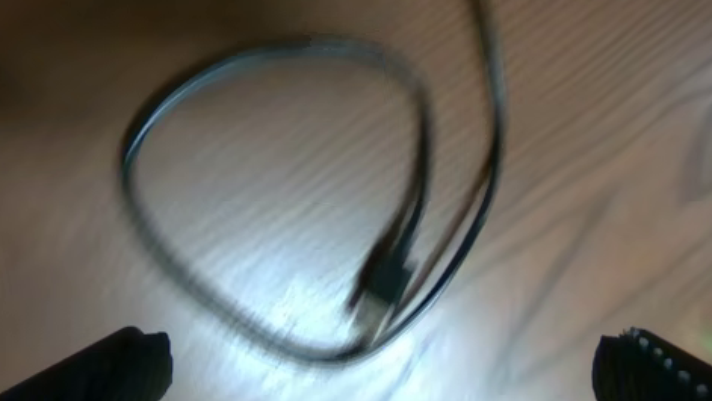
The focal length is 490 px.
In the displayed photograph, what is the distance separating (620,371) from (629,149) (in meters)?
0.163

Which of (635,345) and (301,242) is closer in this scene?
(635,345)

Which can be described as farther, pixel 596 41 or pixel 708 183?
pixel 708 183

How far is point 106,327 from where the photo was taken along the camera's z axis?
0.171 meters

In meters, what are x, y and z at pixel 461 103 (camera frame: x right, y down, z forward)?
(0.042, -0.039, 0.193)

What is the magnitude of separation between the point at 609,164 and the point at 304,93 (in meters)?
0.149

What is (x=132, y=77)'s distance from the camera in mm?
156

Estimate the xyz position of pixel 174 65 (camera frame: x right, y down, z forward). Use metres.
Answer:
(-0.058, -0.043, 0.158)

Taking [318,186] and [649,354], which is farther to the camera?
[318,186]

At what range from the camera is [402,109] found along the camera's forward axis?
186 mm

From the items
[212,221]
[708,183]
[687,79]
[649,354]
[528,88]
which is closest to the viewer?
[649,354]

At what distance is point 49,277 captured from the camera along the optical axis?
0.531 ft

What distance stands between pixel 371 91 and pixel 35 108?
10.6 centimetres

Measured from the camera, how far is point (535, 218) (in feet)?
0.715

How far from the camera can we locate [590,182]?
0.223 m

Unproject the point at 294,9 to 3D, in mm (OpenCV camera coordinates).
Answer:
(-21, -64, 165)

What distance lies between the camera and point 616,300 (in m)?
0.247

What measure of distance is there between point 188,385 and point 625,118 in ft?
0.715

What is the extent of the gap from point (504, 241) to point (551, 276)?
0.035m

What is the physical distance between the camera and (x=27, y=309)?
6.38 inches

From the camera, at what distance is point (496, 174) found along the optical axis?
20.6cm

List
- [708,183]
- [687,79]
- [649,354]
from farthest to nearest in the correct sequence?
[708,183] → [687,79] → [649,354]

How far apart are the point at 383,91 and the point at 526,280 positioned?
4.43 inches
